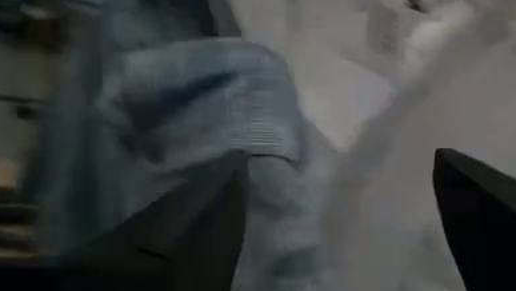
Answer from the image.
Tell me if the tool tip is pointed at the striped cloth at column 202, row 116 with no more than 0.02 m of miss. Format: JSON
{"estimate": false}
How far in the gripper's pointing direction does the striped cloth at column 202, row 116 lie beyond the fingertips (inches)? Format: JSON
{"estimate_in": 2.2}
